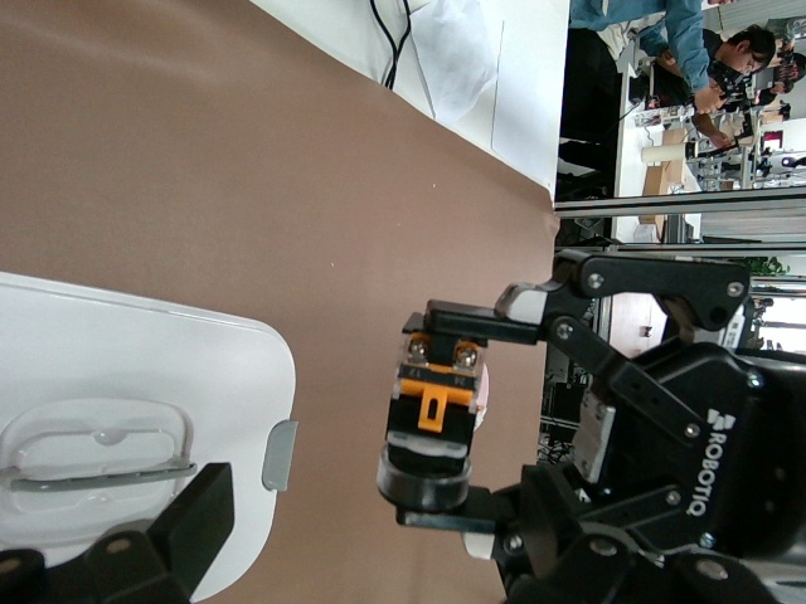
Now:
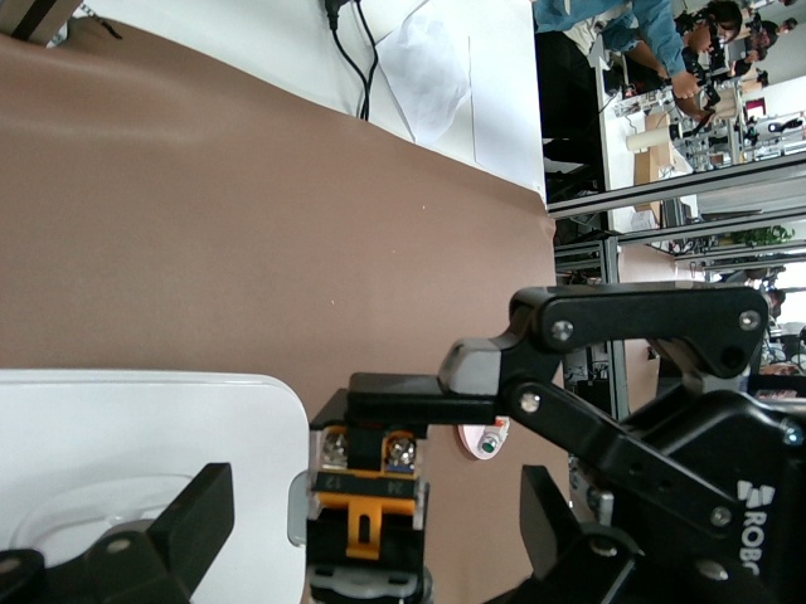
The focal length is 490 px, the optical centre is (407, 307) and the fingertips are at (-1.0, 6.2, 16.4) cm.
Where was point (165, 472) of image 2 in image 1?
[153, 399]
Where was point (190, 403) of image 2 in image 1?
[185, 336]
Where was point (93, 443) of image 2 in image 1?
[88, 360]
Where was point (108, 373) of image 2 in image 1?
[110, 293]
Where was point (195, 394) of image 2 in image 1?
[192, 328]
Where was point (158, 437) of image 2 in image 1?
[149, 364]
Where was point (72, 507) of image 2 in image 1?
[60, 418]
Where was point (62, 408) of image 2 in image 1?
[61, 320]
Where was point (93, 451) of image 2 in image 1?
[87, 367]
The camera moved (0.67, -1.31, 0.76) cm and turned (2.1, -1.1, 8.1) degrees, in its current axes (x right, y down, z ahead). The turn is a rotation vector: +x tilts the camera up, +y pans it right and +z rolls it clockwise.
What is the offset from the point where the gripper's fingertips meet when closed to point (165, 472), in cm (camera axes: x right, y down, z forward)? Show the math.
In image 1: (153, 399)
Lens distortion: small
Corrected for the turn = (153, 399) rotated by (-2.1, 1.1, -8.1) degrees = (179, 451)
Parallax in y = 451 − 472 = -21 px
Pixels from centre = 451 − 307 = 144 px
Depth = (focal length × move down − pixels from centre × move ahead) / parallax = (490 × (-1.31) − 144 × 0.76) / (-21) = (-641.9 − 109.44) / (-21) = -751.34 / (-21) = 35.8 cm
Right of the camera ≈ -17.8 cm
Down from the camera ≈ 12.2 cm
From the fingertips = (right, down, depth) − fingertips = (-17.8, 12.2, 35.8) − (-1.0, 6.2, 16.4) = (-16.8, 6.0, 19.4) cm
Is that point where the fingertips would close? no
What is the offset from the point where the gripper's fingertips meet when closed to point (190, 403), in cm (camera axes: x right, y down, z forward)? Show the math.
In image 1: (185, 336)
Lens distortion: small
Corrected for the turn = (185, 336) rotated by (-2.1, 1.1, -8.1) degrees = (203, 384)
Parallax in y = 384 − 403 = -19 px
Pixels from centre = 384 − 307 = 77 px
Depth = (focal length × move down − pixels from centre × move ahead) / parallax = (490 × (-1.31) − 77 × 0.76) / (-19) = (-641.9 − 58.52) / (-19) = -700.42 / (-19) = 36.9 cm
Right of the camera = (x − centre x) × depth / focal length = (190 − 407) × 36.9 / 490 = -16.3 cm
Down from the camera = (y − centre y) × depth / focal length = (403 − 307) × 36.9 / 490 = 7.2 cm
From the fingertips = (right, down, depth) − fingertips = (-16.3, 7.2, 36.9) − (-1.0, 6.2, 16.4) = (-15.3, 1.0, 20.5) cm
Is that point where the fingertips would close? no
